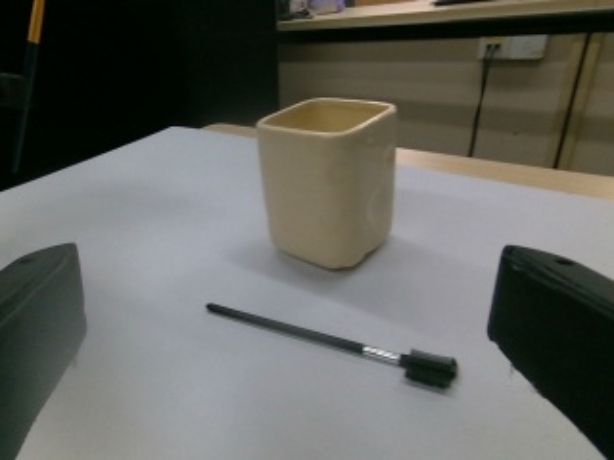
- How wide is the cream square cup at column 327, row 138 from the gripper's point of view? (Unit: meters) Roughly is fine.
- 0.10 m
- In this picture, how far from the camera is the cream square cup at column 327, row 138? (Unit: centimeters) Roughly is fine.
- 26 cm
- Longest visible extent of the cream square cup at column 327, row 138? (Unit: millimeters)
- 137 mm
